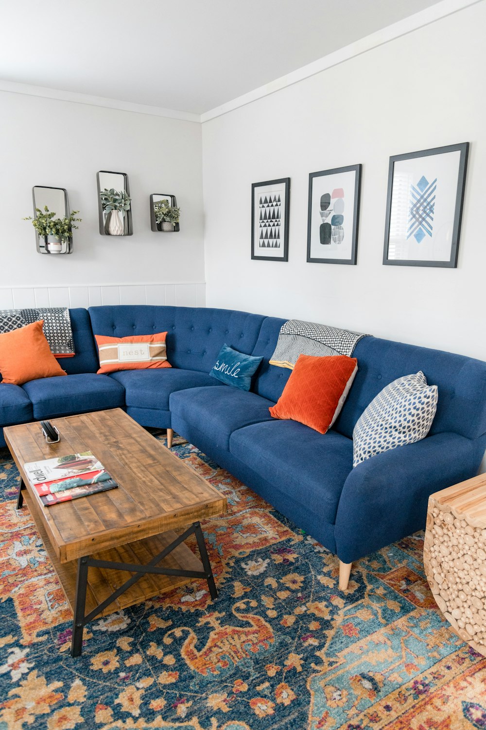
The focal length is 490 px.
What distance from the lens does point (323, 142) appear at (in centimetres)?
318

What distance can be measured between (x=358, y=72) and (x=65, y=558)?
2.91 metres

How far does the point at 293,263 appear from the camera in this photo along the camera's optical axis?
3570 mm

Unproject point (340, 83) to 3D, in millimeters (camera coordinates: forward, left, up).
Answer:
(2982, -587, 1699)

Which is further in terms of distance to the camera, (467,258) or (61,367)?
(61,367)

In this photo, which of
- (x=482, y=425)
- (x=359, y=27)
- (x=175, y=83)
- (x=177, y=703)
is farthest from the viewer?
(x=175, y=83)

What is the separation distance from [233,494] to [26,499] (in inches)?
43.2

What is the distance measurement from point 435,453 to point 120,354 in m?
2.50

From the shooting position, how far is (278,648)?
5.66ft

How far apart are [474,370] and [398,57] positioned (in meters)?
1.72

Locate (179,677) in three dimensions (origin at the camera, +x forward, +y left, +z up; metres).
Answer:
(1.61, 0.21, -1.02)

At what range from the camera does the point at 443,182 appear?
8.09 feet

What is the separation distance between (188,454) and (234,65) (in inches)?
100

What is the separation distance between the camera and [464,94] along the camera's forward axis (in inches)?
92.4

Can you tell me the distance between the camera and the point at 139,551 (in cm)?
204

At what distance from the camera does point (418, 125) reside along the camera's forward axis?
2572 mm

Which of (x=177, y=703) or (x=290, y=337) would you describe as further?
(x=290, y=337)

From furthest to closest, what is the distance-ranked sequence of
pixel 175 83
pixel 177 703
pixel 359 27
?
1. pixel 175 83
2. pixel 359 27
3. pixel 177 703

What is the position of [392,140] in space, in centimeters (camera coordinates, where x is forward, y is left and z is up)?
(272, -82, 124)

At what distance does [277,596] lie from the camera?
6.51 ft

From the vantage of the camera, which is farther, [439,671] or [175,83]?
[175,83]

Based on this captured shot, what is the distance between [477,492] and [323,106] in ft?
8.18

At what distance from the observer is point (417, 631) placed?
5.93 feet
